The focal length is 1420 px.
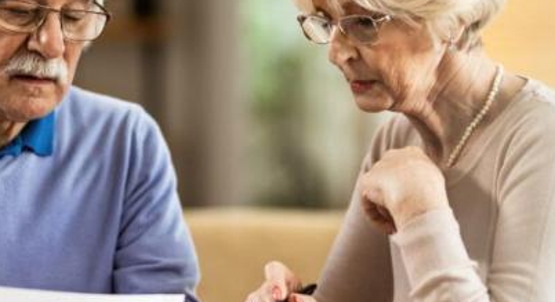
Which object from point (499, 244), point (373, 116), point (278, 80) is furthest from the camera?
point (278, 80)

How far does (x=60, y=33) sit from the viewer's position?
172 cm

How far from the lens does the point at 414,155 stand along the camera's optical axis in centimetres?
160

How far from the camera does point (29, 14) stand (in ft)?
5.62

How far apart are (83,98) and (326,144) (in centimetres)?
298

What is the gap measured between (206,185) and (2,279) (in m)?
3.64

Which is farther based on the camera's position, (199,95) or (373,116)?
(199,95)

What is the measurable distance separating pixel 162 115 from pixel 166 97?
82 mm

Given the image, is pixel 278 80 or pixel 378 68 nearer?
pixel 378 68

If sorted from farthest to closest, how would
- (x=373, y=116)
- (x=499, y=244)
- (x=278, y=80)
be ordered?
(x=278, y=80) → (x=373, y=116) → (x=499, y=244)

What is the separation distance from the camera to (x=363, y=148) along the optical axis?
14.8 feet

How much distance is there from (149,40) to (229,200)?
812 millimetres

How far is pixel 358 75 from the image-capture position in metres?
1.66

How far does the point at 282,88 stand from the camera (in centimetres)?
504

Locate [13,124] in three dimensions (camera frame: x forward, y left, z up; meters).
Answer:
(1.80, 0.34, 0.03)

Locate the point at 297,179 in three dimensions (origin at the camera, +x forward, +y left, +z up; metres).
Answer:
(5.03, -0.07, -0.10)

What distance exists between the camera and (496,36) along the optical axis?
3.33m

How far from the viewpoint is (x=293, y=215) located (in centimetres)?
267

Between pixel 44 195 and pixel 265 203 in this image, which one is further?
pixel 265 203

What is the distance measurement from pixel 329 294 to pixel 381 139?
210 millimetres

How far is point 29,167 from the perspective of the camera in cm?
181

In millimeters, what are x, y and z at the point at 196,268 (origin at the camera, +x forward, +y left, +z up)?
(1877, 107, -155)

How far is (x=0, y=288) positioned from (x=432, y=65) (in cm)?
61
